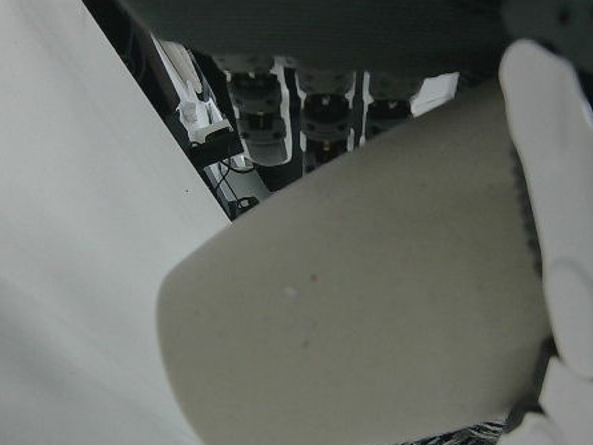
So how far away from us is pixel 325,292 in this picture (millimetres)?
Its depth is about 113 millimetres.

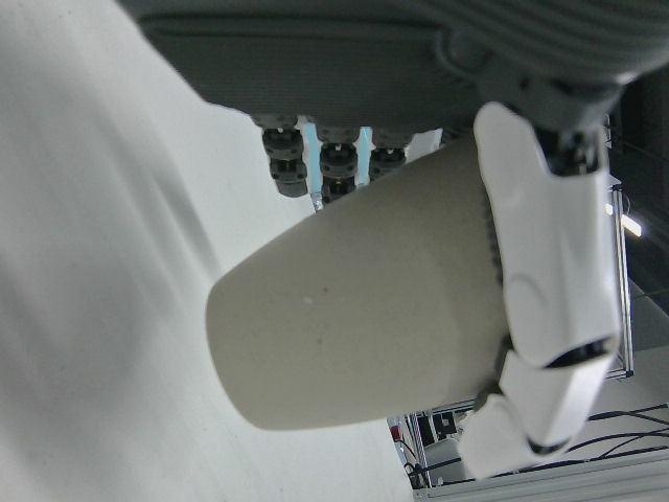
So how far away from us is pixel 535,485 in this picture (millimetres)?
Its depth is about 767 millimetres.

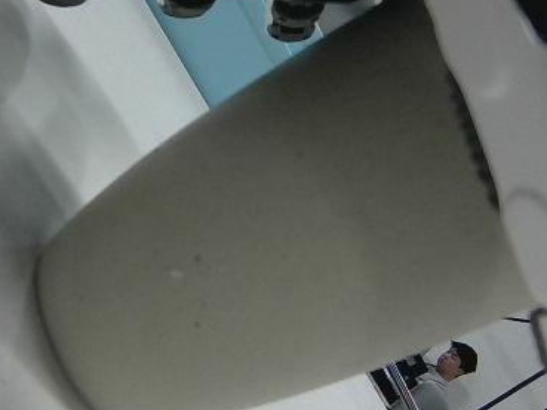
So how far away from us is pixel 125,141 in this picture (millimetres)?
Its depth is about 293 millimetres.

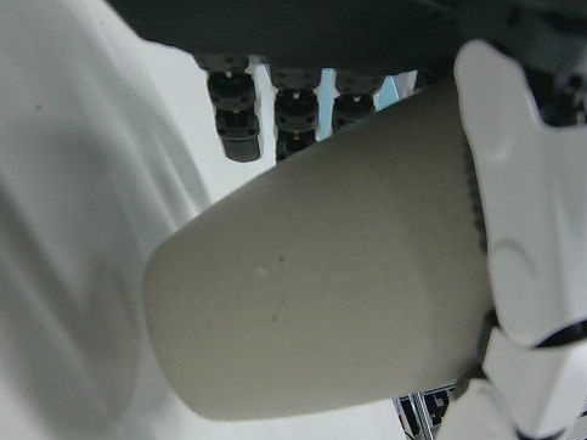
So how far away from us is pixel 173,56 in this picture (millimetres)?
Its depth is about 286 millimetres.

